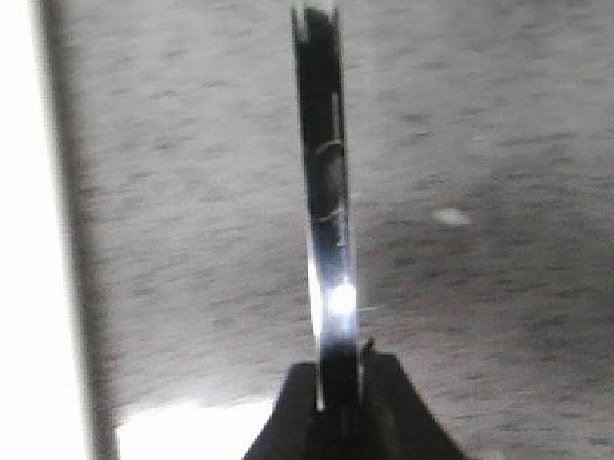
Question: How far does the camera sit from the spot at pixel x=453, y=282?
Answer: 20.9 centimeters.

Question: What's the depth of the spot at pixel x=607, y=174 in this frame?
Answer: 20.7 centimeters.

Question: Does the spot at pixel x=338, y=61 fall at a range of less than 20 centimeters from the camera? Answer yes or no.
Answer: Yes.

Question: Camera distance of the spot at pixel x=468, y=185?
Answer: 21.0 centimeters.

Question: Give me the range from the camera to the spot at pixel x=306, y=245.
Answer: 21.0 centimeters.

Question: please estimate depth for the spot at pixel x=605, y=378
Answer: 20.5 centimeters.

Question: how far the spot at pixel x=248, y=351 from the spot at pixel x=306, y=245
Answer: 3.6 centimeters.

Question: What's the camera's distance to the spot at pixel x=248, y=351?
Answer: 21.4 centimeters.

